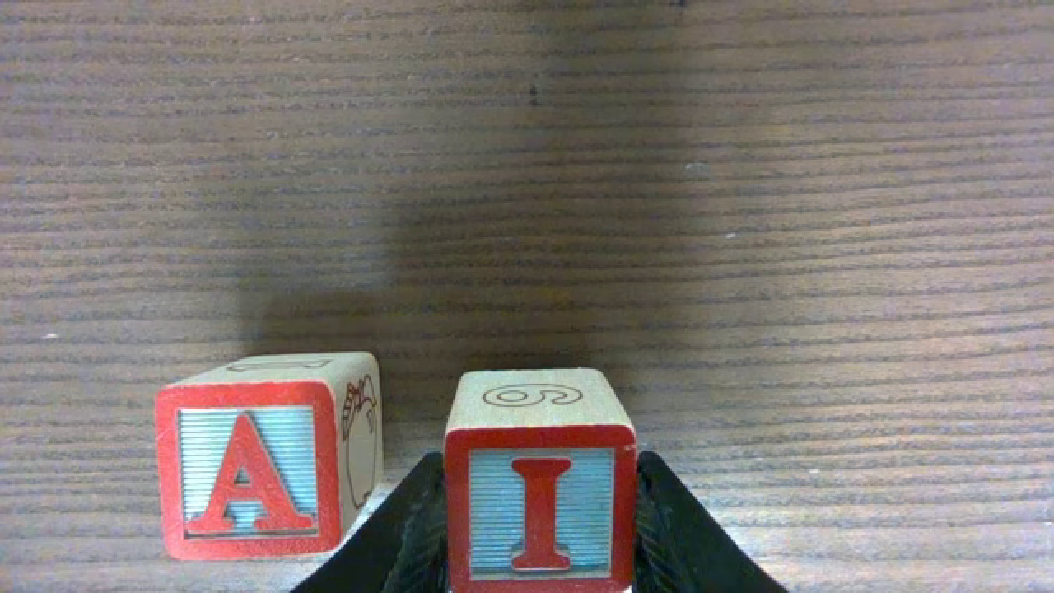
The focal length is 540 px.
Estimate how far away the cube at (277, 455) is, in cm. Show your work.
Actual size: about 3.9 cm
Edge pixels: (159, 462), (381, 449)
Size in pixels = sqrt((381 - 159)^2 + (462 - 449)^2) = 222 px
Depth = focal length * actual size / size in pixels = 540 * 3.9 / 222 = 9.5 cm
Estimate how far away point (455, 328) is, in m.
0.119
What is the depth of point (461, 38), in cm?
11.5
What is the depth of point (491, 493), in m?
0.082
